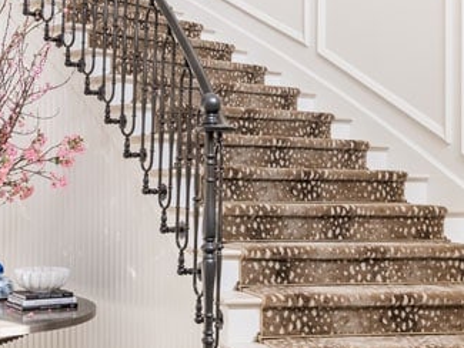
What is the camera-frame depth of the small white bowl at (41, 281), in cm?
395.3
